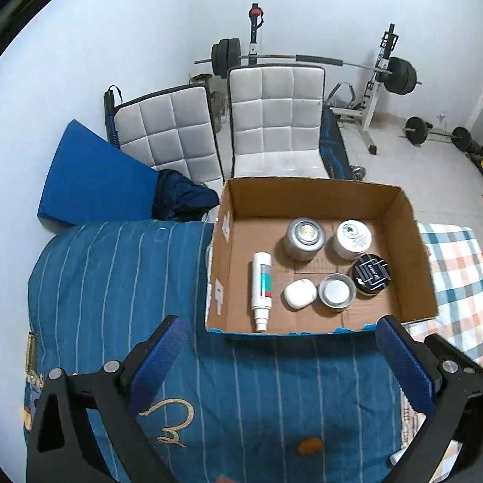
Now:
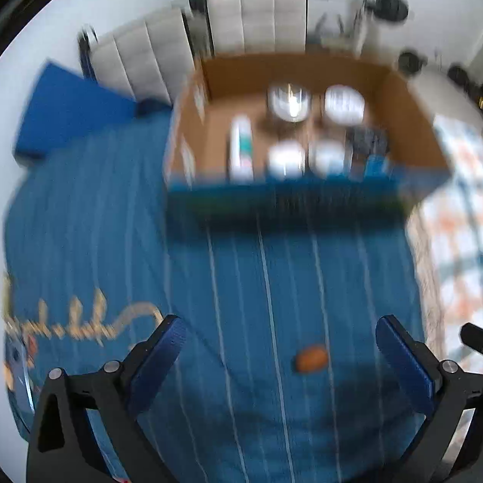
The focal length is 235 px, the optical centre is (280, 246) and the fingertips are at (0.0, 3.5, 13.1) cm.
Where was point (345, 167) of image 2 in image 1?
[349, 303]
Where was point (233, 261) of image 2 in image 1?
[253, 375]
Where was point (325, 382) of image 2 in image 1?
[319, 462]
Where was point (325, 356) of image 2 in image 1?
[320, 445]
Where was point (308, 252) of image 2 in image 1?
[313, 370]
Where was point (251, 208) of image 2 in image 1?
[271, 339]
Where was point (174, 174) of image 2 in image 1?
[211, 320]
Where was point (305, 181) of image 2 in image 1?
[314, 332]
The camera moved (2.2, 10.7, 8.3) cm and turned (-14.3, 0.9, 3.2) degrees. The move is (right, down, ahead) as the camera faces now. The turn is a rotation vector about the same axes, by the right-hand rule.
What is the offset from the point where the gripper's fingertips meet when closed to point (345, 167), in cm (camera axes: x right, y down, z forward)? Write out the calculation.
In image 1: (349, 303)
Lens distortion: too large to triangulate
Depth by eye ≈ 32.6 cm
Right of the camera ≈ 9.8 cm
Down from the camera ≈ -11.9 cm
From the fingertips = (right, down, depth) - fingertips = (9.8, -11.9, 32.6) - (0.0, 3.5, 13.1) = (9.8, -15.4, 19.5) cm
Would the fingertips close on that exact spot? no
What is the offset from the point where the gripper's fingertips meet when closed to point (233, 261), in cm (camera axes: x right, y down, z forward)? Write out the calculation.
In image 1: (253, 375)
Lens distortion: too large to triangulate
Depth by eye ≈ 30.8 cm
Right of the camera = (x - centre x) × depth / focal length = (233 - 280) × 30.8 / 235 = -6.2 cm
Down from the camera = (y - centre y) × depth / focal length = (261 - 246) × 30.8 / 235 = 2.0 cm
From the fingertips = (right, down, depth) - fingertips = (-6.2, 2.0, 30.8) - (0.0, 3.5, 13.1) = (-6.2, -1.5, 17.7) cm
Would the fingertips close on that exact spot? no
